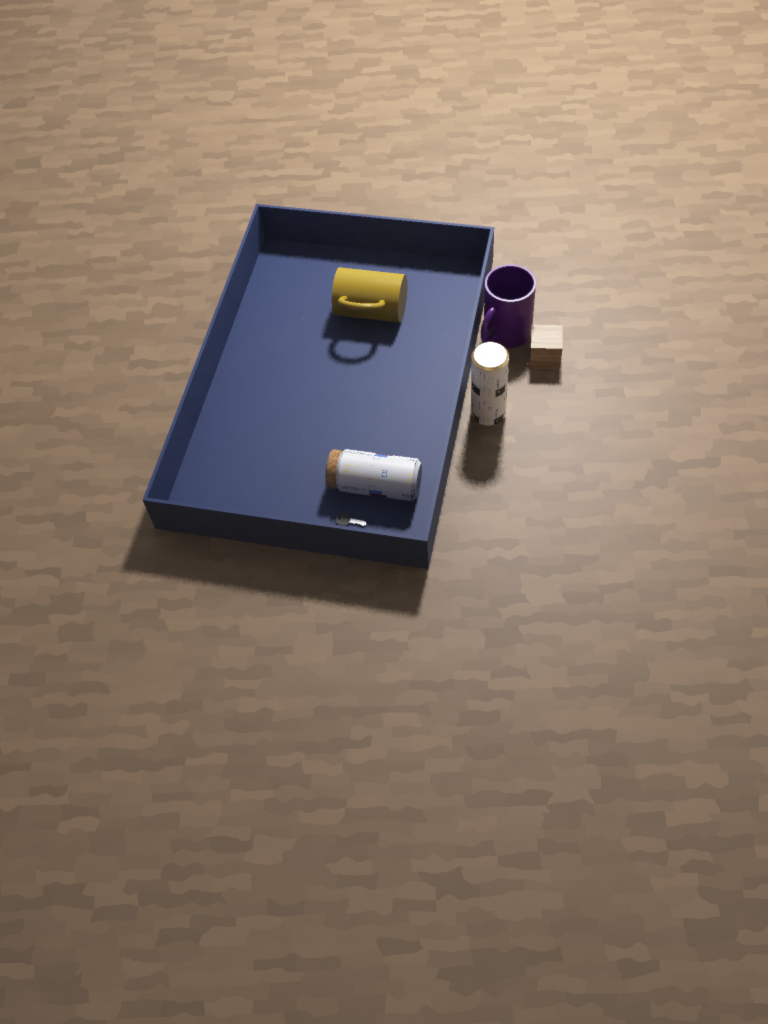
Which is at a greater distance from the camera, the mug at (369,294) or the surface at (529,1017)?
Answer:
the mug at (369,294)
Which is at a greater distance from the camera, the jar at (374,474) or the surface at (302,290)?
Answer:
the surface at (302,290)
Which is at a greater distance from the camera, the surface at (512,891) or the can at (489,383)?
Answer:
the can at (489,383)
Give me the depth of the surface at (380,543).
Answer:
148 centimetres
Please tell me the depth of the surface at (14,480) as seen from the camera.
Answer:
163 centimetres
